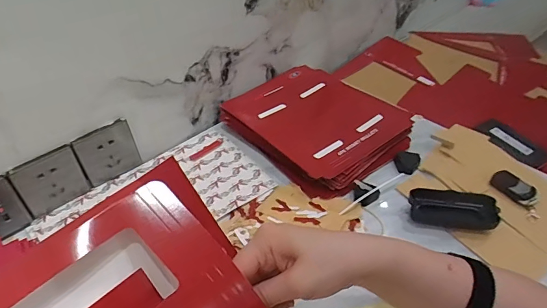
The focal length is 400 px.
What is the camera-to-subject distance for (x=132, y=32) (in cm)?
57.2

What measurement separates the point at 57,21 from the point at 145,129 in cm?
19.6

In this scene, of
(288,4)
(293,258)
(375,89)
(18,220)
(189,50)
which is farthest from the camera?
(375,89)

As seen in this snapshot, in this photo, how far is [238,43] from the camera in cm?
69.4

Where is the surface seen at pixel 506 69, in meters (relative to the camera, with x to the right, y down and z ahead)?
(0.526, -0.192, 0.905)

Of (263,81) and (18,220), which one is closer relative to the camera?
(18,220)

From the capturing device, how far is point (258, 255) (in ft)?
1.053

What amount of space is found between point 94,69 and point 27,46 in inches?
3.46

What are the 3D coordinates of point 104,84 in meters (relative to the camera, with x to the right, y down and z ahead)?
(-0.243, -0.099, 0.575)

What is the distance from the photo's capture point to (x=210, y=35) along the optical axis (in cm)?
64.9

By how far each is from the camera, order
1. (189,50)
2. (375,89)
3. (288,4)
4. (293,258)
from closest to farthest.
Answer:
(293,258)
(189,50)
(288,4)
(375,89)

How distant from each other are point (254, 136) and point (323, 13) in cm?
32.9

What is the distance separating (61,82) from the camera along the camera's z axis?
53.3cm

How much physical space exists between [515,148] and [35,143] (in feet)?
2.552

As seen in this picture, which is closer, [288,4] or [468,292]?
[468,292]

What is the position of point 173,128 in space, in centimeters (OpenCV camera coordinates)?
(-16.9, -4.3, 67.5)

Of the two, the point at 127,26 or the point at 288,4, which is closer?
the point at 127,26

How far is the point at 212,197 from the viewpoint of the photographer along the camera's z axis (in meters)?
0.596

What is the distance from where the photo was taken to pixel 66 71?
1.754 ft

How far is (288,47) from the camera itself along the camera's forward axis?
2.579 feet

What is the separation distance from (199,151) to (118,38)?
21.4cm

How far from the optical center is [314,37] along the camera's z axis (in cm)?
85.2

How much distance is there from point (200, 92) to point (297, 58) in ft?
0.837
